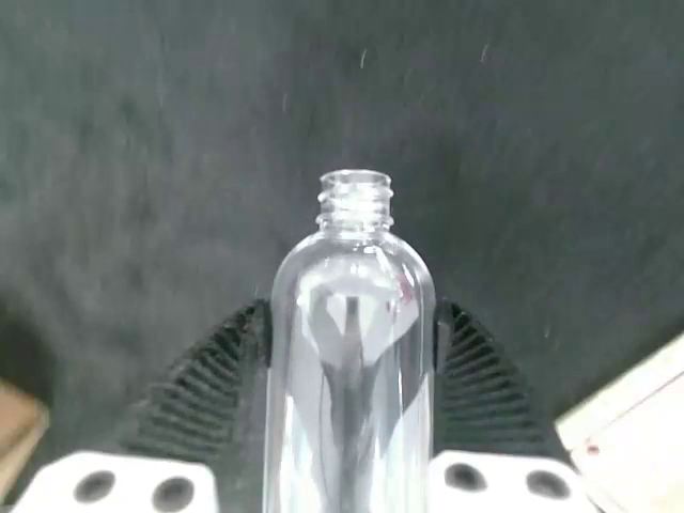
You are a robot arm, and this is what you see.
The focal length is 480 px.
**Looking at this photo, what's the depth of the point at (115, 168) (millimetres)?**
Depth: 152 mm.

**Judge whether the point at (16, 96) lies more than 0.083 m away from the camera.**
Yes.

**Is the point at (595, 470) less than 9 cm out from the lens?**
No.

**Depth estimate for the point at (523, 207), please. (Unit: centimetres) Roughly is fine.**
The depth is 15 cm.

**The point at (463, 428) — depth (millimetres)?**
Close to 89 mm.

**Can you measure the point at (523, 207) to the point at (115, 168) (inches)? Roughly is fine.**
Somewhere around 5 in.

